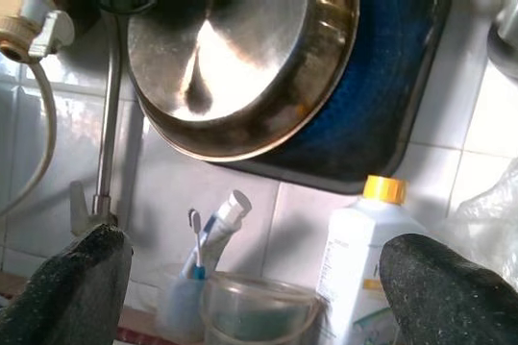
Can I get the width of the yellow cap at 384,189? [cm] 2.2 cm
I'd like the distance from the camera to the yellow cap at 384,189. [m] 0.374 m
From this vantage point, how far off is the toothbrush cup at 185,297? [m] 0.435 m
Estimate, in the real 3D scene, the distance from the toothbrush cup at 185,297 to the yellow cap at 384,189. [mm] 237 mm
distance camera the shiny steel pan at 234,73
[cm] 38.1 cm
